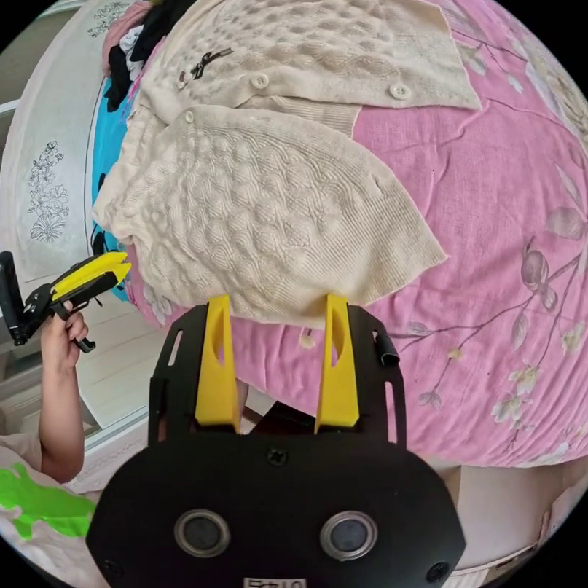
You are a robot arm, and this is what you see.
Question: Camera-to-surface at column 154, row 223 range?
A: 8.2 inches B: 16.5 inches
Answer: A

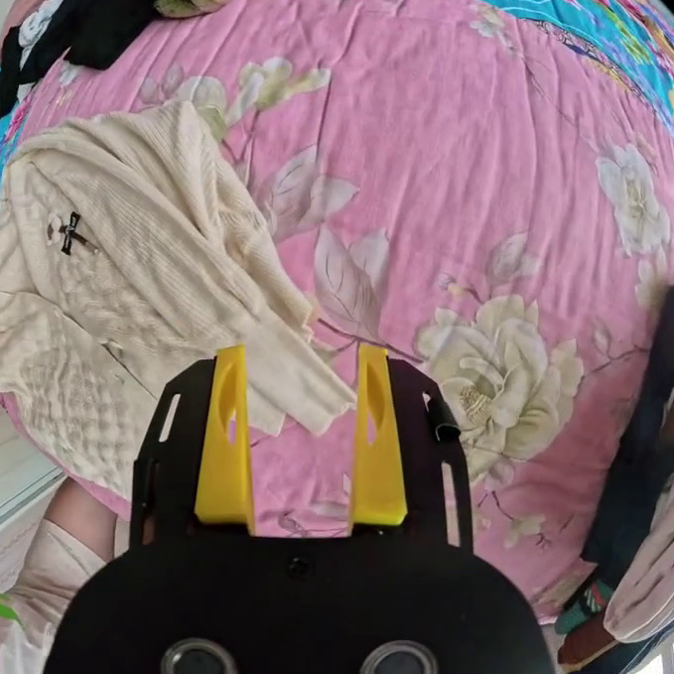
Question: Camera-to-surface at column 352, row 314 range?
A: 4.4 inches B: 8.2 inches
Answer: B

